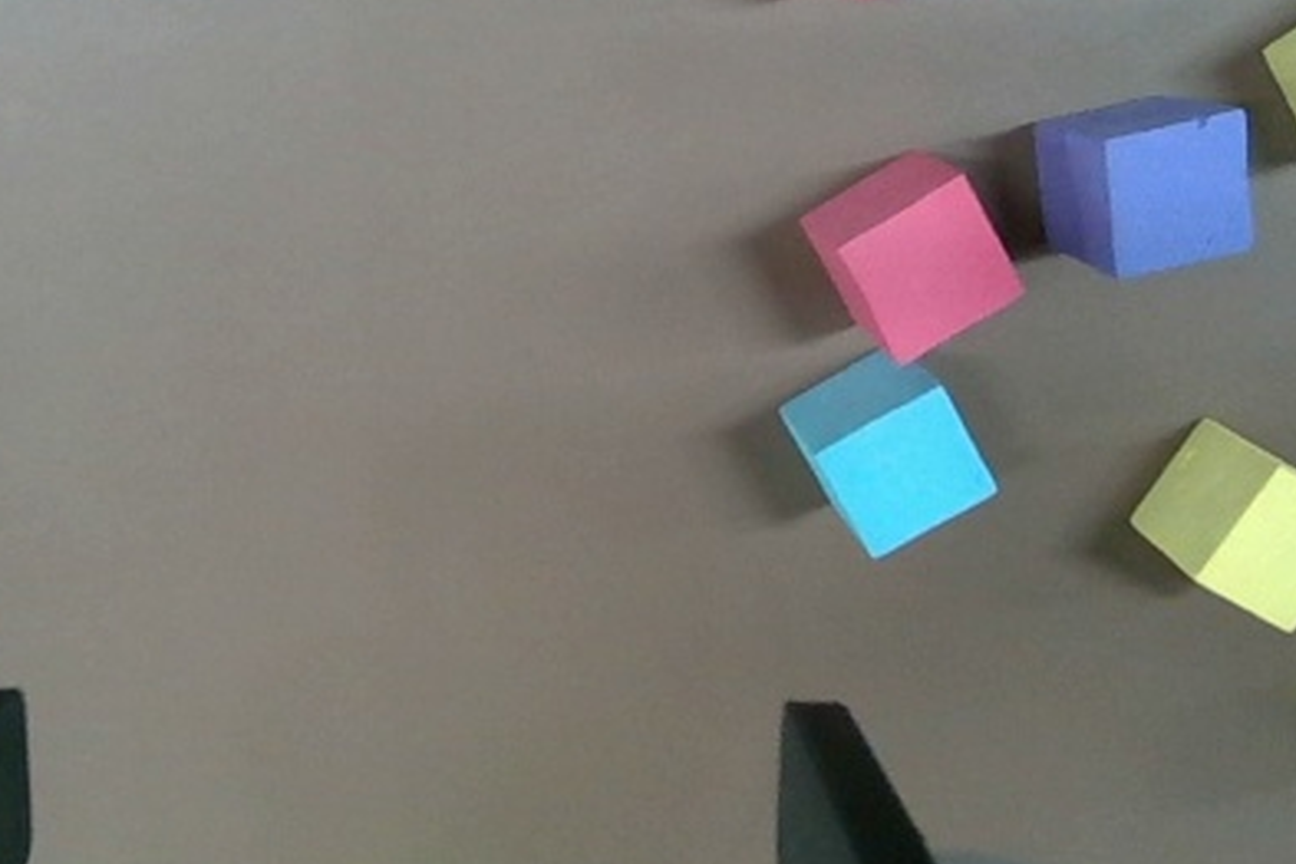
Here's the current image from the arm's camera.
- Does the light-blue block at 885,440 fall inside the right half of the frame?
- yes
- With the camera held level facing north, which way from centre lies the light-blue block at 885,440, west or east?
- east
